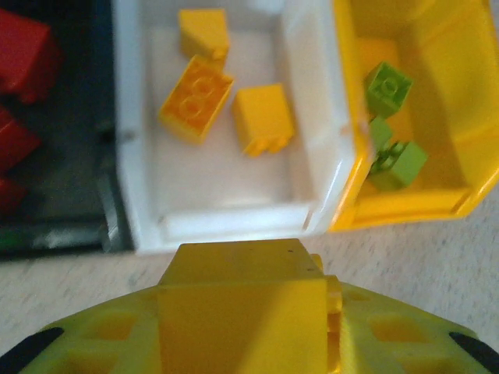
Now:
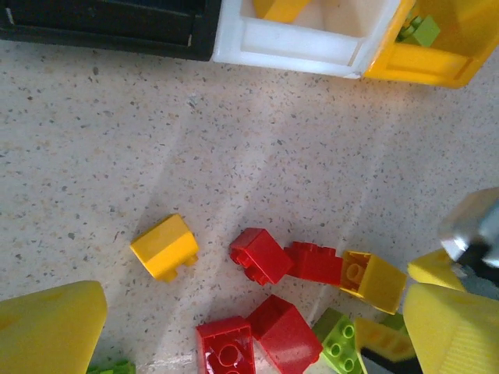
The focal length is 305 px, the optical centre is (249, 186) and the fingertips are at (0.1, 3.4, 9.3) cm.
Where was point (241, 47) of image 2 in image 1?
[166, 239]
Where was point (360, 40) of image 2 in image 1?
[311, 205]
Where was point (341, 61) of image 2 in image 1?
[294, 226]
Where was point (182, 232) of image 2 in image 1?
out of view
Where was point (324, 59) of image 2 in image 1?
[272, 228]
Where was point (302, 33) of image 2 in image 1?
[235, 215]
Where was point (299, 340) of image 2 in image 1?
out of view
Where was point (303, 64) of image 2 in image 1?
[246, 237]
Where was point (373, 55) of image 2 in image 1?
[331, 217]
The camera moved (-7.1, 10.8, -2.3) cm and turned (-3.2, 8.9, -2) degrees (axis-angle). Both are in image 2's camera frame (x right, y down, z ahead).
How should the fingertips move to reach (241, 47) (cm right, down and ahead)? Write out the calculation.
Match in image 1: (166, 239)
Lens distortion: small
Corrected for the turn = (166, 239) rotated by (3.2, -8.9, 2) degrees = (112, 220)
Disparity in y = 220 - 47 = 173 px
Pixels from centre = 220 - 186 = 34 px
Depth = (focal length · move down - pixels from centre · move ahead) / disparity = (305 · 10.8 - 34 · (-2.3)) / 173 = (3294 - (-78.2)) / 173 = 3372.2 / 173 = 19.5 cm
Right of the camera = (x - centre x) · depth / focal length = (241 - 249) · 19.5 / 305 = -0.5 cm
Down from the camera = (y - centre y) · depth / focal length = (47 - 186) · 19.5 / 305 = -8.9 cm
From the fingertips = (right, down, depth) - fingertips = (-0.5, -8.9, 19.5) - (0.1, 3.4, 9.3) = (-0.6, -12.3, 10.2) cm
Between the fingers? no
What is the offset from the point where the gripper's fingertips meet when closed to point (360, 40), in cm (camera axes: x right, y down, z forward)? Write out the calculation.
Match in image 1: (311, 205)
Lens distortion: small
Corrected for the turn = (311, 205) rotated by (3.2, -8.9, 2) degrees = (262, 189)
Disparity in y = 189 - 40 = 149 px
Pixels from centre = 189 - 186 = 3 px
Depth = (focal length · move down - pixels from centre · move ahead) / disparity = (305 · 10.8 - 3 · (-2.3)) / 149 = (3294 - (-6.9)) / 149 = 3300.9 / 149 = 22.2 cm
Right of the camera ≈ 8.2 cm
Down from the camera ≈ -10.8 cm
From the fingertips = (right, down, depth) - fingertips = (8.2, -10.8, 22.2) - (0.1, 3.4, 9.3) = (8.1, -14.2, 12.9) cm
Between the fingers? no
